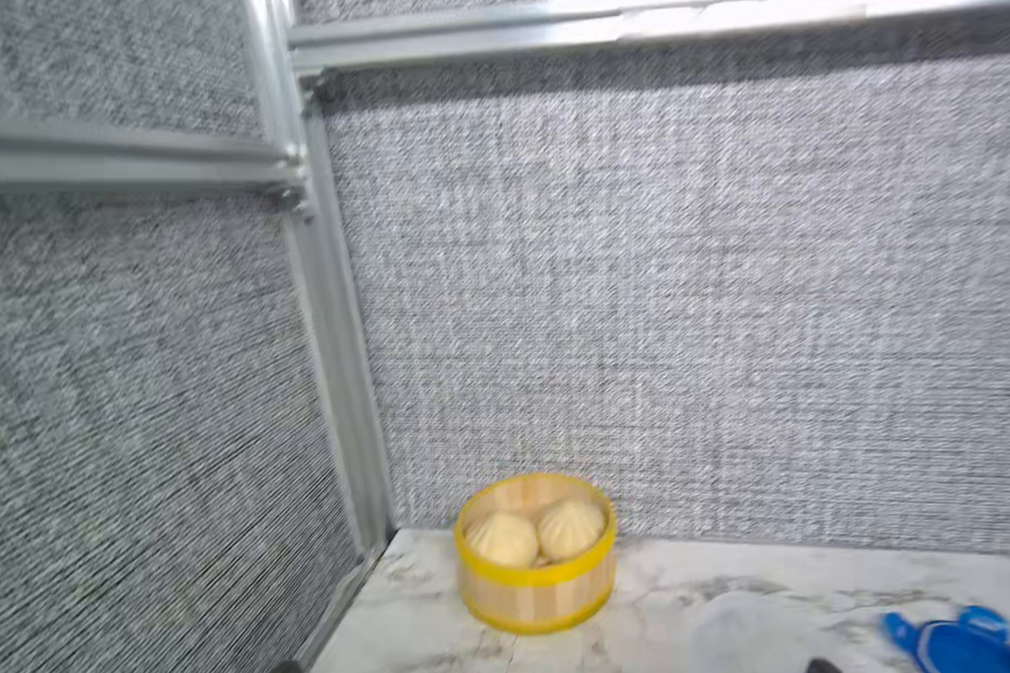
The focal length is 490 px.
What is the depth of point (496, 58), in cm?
44.8
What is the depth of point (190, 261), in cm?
40.3
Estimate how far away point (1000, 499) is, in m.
0.51
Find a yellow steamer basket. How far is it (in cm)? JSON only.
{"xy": [543, 600], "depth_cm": 41.7}
